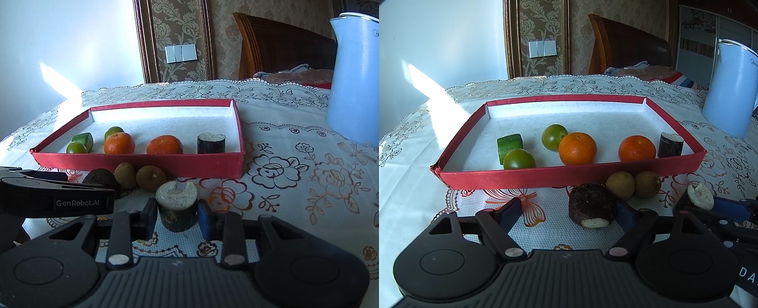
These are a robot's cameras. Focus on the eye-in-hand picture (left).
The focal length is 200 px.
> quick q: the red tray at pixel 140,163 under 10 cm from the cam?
no
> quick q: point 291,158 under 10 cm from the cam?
no
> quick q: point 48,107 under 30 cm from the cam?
no
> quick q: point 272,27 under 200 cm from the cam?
yes
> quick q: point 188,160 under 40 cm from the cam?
yes
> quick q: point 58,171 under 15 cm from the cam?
no
